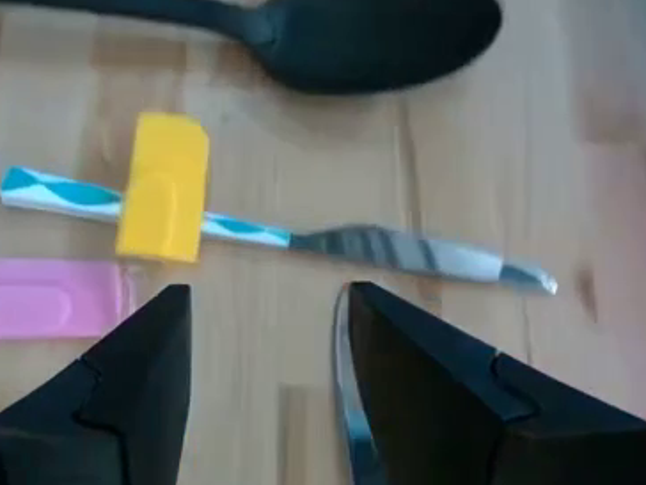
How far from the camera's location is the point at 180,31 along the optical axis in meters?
0.257

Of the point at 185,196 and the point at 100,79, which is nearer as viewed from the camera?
the point at 185,196

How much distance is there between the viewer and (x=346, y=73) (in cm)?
24.4

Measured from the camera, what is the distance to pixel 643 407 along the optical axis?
249 mm

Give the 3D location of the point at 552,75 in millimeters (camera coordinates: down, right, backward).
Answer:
(-78, 105, -286)

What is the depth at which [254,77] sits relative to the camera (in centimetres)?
25.7

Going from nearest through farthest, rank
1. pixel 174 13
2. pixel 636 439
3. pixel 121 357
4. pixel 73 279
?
pixel 636 439 → pixel 121 357 → pixel 73 279 → pixel 174 13

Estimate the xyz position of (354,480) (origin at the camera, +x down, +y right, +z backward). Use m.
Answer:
(0.086, 0.010, -0.218)

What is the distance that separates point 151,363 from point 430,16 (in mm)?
215

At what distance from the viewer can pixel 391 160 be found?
258 mm

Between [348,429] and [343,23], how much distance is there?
0.540 feet

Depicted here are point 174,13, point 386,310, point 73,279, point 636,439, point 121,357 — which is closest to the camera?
point 636,439

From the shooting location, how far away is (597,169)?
0.905 feet

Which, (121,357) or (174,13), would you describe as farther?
(174,13)

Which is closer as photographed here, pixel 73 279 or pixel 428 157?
pixel 73 279

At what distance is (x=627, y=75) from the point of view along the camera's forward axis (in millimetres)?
293

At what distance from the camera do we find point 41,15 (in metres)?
0.246

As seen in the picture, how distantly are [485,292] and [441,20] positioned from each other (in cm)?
11.3

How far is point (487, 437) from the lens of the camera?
2.70 inches

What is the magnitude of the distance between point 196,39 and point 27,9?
0.081 metres

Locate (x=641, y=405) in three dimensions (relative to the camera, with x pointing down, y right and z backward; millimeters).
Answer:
(63, 121, -248)

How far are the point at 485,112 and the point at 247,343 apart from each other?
0.150 m

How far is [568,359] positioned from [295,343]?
10.9cm
